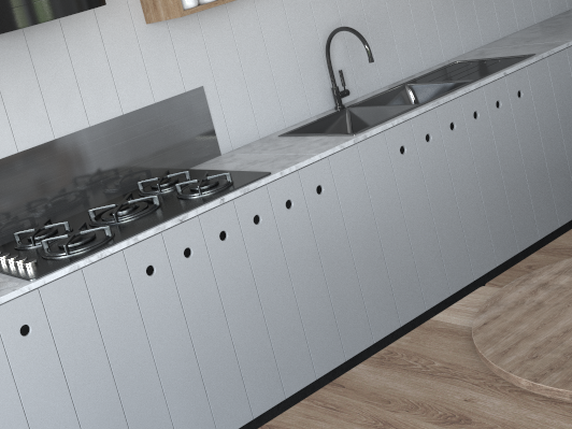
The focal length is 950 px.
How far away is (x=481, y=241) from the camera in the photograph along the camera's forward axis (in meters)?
4.10

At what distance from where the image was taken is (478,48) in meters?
4.88

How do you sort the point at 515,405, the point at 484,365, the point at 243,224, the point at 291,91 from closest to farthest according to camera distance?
1. the point at 515,405
2. the point at 484,365
3. the point at 243,224
4. the point at 291,91

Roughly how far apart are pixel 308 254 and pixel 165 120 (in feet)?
2.59

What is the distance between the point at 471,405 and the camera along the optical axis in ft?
5.12

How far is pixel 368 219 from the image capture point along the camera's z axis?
3667 millimetres

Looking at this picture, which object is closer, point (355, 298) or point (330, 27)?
point (355, 298)

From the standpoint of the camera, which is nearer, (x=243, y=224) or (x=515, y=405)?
(x=515, y=405)

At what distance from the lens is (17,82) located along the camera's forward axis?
10.8 ft

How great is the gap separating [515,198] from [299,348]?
4.34 ft

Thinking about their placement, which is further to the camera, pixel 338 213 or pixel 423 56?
pixel 423 56

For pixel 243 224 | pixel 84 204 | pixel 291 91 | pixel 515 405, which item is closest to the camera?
pixel 515 405

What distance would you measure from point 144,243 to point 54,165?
62 centimetres

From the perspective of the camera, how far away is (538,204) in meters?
4.34

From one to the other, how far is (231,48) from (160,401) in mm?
1530

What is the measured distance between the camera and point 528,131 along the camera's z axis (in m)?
4.27

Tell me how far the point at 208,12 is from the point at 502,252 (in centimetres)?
161

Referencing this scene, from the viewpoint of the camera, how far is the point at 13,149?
331cm

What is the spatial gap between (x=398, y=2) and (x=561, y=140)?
974mm

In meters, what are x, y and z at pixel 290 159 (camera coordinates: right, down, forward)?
(0.02, -0.20, 3.52)

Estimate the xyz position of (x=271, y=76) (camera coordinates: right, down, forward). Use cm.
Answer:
(-6, -59, 405)

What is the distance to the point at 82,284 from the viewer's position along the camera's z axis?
2.89 m

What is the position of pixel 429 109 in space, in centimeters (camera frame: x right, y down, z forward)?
(57, -42, 386)
